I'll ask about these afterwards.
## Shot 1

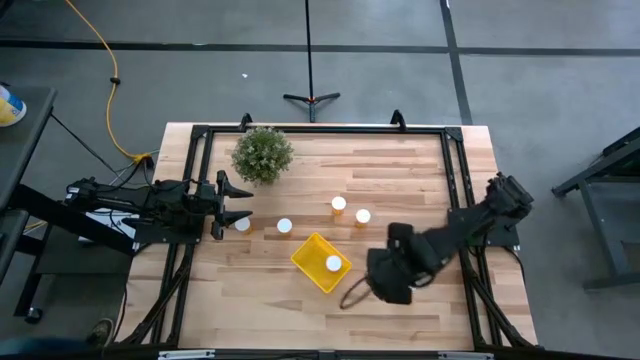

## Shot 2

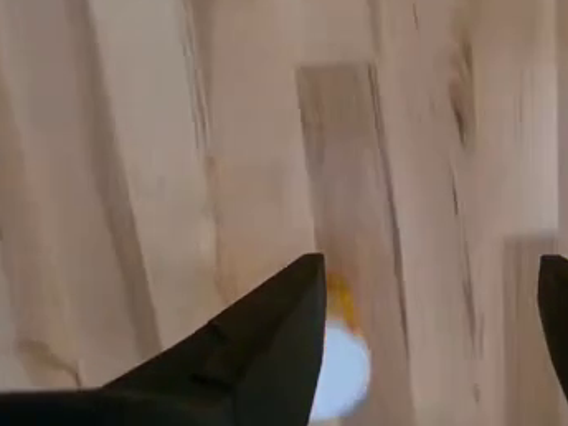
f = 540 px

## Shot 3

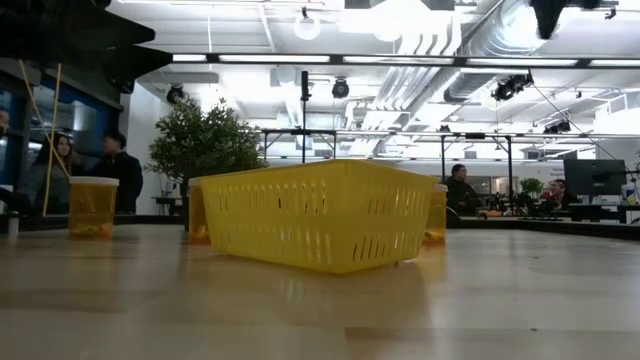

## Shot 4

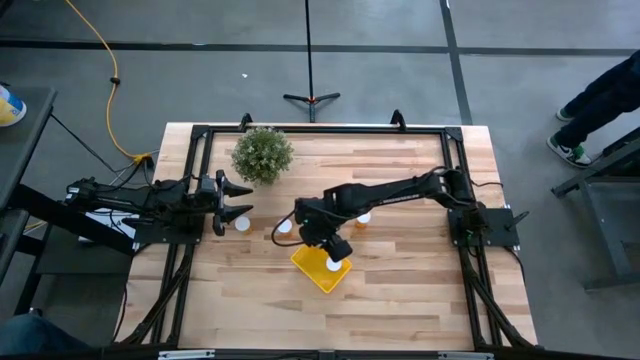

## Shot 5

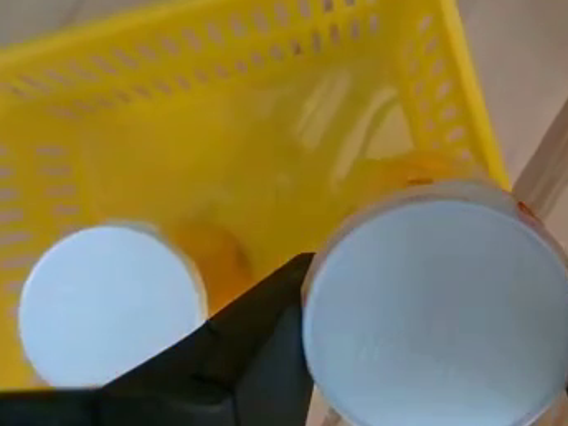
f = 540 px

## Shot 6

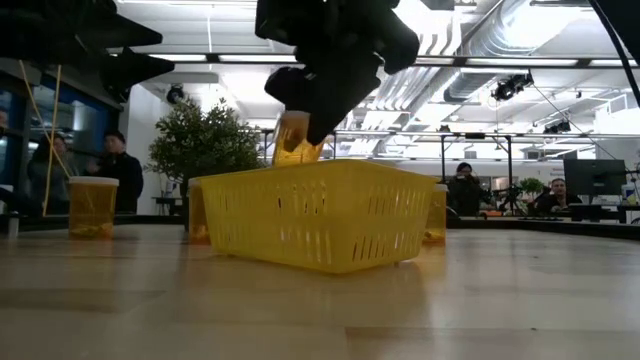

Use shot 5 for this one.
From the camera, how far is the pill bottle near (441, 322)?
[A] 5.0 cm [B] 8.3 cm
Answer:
[B]
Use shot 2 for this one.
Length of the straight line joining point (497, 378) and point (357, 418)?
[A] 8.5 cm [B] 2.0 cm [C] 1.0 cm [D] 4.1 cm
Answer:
[A]
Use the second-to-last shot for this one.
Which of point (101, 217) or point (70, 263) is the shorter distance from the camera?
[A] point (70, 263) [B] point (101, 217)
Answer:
[A]
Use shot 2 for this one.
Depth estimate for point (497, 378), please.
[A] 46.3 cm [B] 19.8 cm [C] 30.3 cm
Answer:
[C]
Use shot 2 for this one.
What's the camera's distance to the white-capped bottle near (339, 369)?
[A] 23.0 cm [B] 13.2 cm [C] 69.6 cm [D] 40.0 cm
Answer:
[A]
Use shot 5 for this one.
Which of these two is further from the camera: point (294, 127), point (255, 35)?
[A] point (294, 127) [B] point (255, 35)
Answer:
[A]
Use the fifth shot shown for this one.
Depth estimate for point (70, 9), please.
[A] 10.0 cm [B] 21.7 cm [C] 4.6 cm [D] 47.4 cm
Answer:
[B]
